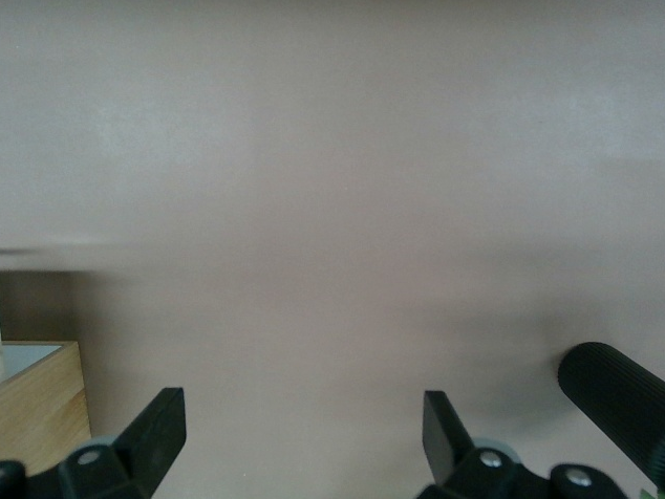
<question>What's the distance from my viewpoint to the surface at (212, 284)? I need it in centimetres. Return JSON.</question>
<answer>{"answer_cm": 57.3}</answer>
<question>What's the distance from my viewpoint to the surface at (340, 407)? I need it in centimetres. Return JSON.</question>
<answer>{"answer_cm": 60.4}</answer>
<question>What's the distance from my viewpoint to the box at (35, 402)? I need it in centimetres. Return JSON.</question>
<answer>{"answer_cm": 50.8}</answer>
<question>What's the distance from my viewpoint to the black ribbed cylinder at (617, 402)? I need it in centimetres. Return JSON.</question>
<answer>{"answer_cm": 47.1}</answer>
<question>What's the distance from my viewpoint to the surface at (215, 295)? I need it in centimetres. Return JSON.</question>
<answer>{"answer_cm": 57.6}</answer>
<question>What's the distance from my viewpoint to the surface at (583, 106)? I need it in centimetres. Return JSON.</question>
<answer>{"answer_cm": 51.3}</answer>
